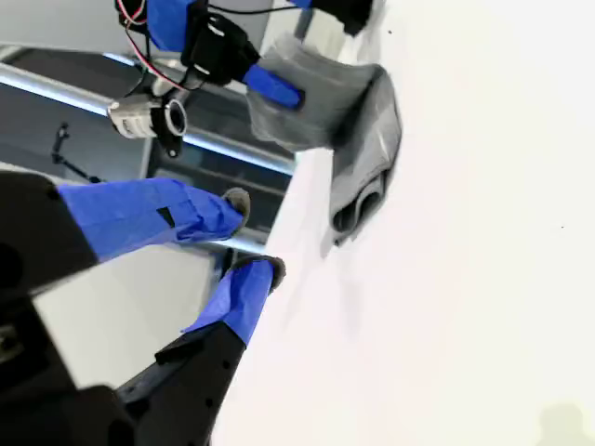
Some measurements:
The surface at (523,295) from the surface at (471,335), distance? No need to be exact. Spell it out.
Thirty-five millimetres.
The surface at (161,295) from the towel located at (367,139), distance? No need to be exact. Spell it out.
Eight hundred fifty-five millimetres.
The surface at (534,212) from the surface at (548,162), distance? No need to be exact. Spell it out.
Twenty-three millimetres.
The surface at (72,317) from the surface at (488,235), distance? No need to be exact. Spell it out.
One thousand thirty-four millimetres.
please estimate depth for the surface at (471,335)
No need to be exact. Spell it out.
One hundred ninety-nine millimetres.
In terms of depth, which comes first from the camera: the towel located at (367,139) or the surface at (72,317)?
The towel located at (367,139).
Is the surface at (161,295) at a shallower depth than the surface at (523,295)? (yes/no)
No.
